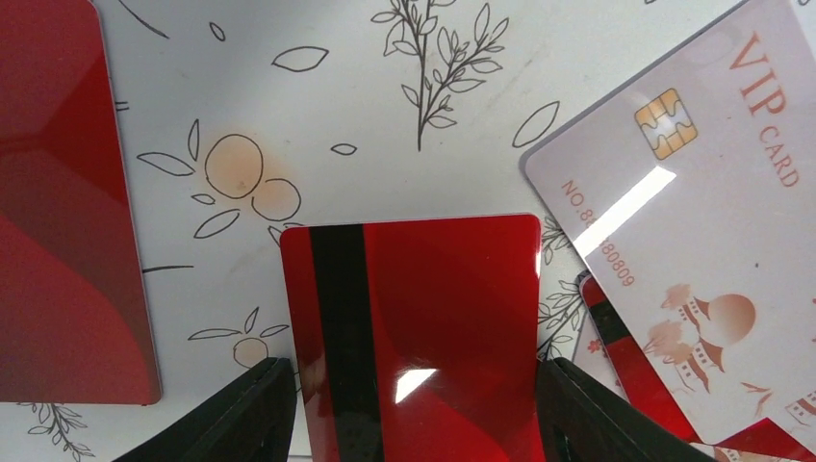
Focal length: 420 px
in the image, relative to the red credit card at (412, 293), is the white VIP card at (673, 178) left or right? right
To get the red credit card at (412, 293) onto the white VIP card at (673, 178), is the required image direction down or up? up
